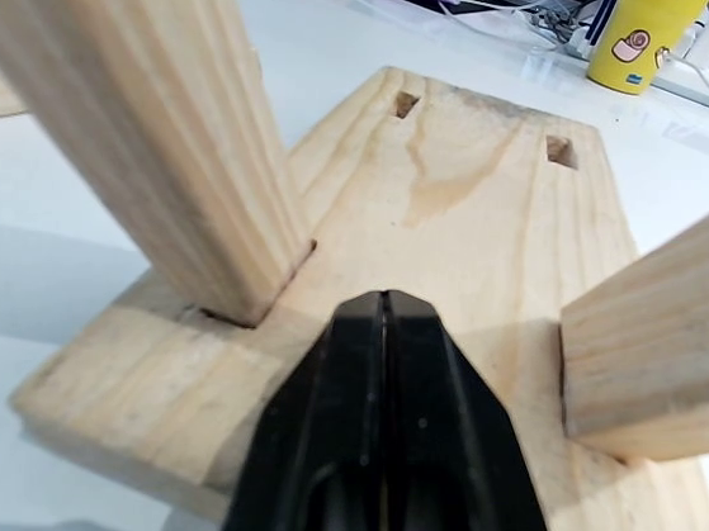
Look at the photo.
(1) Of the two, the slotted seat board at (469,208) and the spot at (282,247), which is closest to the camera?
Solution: the spot at (282,247)
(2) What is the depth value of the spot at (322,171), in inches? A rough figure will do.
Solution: 6in
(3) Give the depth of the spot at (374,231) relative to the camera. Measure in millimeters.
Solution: 122mm
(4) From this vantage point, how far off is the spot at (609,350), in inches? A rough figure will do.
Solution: 3in
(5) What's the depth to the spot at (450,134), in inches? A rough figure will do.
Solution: 7in
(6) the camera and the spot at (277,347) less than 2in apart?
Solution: no
